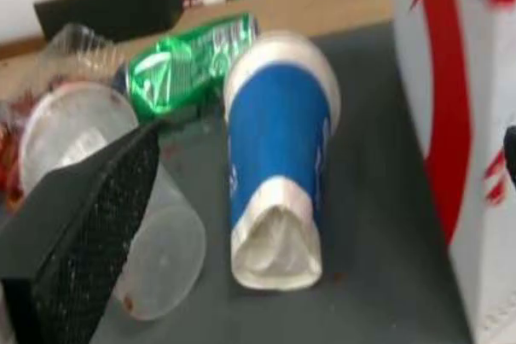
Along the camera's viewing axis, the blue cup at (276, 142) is 0.258 m out.
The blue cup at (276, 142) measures 0.065 m across.
